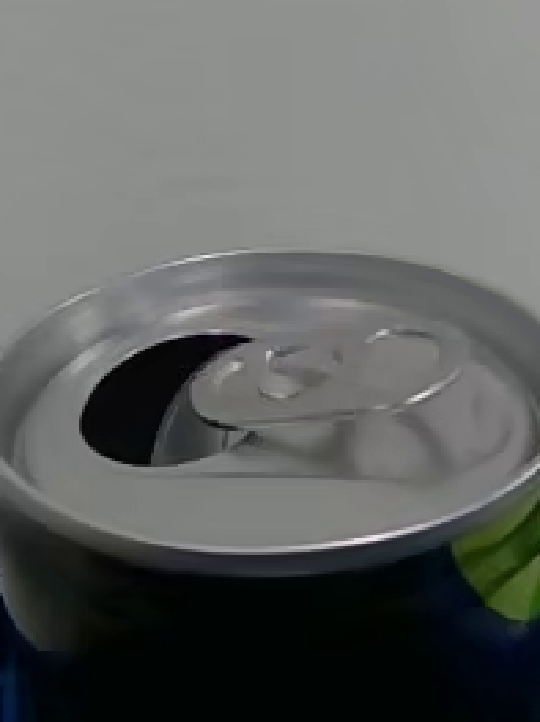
From the lens, point column 72, row 210 is about 249 millimetres away.
From the lens, point column 239, row 177 is about 261 millimetres away.
From the lens, point column 259, row 91 is about 255 millimetres away.
From the lens, point column 42, row 220 is about 247 millimetres away.
From the lens, point column 475, row 196 is about 294 millimetres away.
From the lens, point column 393, row 102 is about 270 millimetres away.
